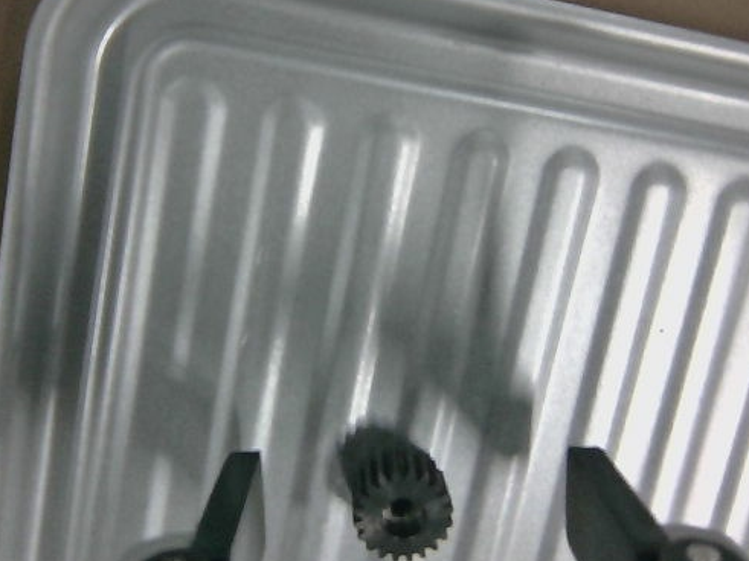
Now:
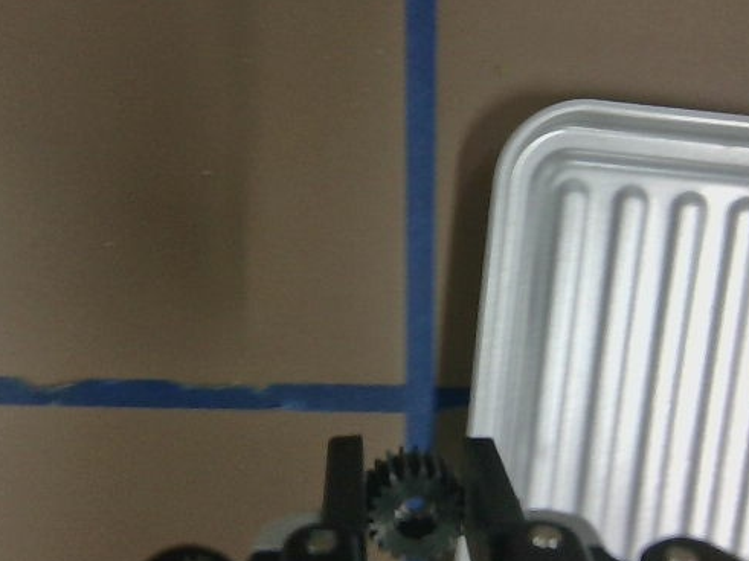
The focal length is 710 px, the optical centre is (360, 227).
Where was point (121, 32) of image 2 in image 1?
out of view
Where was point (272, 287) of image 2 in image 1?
out of view
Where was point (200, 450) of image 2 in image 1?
out of view
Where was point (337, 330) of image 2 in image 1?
out of view
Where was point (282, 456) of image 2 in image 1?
out of view
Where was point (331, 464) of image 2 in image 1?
on the gripper
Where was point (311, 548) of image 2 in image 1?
on the gripper
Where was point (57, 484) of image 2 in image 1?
out of view
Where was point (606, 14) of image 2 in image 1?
out of view
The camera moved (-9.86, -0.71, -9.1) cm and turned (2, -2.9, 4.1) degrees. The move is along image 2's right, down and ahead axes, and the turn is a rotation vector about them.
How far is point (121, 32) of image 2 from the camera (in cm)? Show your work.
In image 1: out of view, so can't triangulate
Depth ≈ 22.2 cm
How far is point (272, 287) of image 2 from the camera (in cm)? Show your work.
In image 1: out of view, so can't triangulate
Depth ≈ 23.5 cm
